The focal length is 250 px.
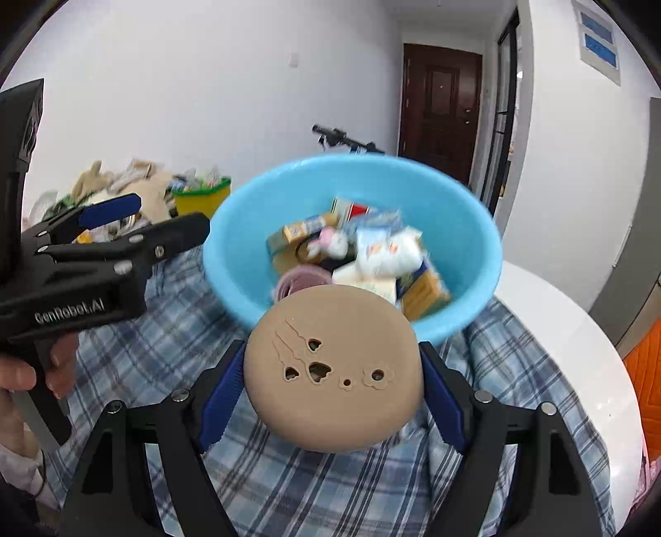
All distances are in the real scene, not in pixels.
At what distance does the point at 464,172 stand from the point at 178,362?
165.79 inches

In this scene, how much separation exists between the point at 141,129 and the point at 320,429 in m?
0.874

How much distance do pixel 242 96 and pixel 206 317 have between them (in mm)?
1000

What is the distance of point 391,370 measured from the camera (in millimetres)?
95

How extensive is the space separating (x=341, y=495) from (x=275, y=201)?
340 millimetres

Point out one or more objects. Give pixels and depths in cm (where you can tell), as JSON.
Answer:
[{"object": "disc", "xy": [334, 371], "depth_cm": 9.6}, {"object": "basin", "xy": [231, 252], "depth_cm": 24.6}, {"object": "counter", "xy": [558, 331]}]

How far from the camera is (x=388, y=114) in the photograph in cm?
273.7

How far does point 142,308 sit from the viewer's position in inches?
2.87

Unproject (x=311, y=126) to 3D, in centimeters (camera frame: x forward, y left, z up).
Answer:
(137.3, 10.9, 93.0)

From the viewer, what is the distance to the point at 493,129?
2014mm

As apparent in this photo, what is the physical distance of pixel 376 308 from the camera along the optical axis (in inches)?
4.49

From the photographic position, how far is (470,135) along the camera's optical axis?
9.618 ft

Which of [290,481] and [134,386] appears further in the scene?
[134,386]

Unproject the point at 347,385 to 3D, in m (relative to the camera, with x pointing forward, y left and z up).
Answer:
(0.093, -0.007, -0.042)

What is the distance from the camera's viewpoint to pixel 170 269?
14.06 inches

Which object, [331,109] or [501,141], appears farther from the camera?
[501,141]

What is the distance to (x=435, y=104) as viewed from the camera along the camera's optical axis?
9.512 feet

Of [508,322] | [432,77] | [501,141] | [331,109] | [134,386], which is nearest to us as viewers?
[134,386]
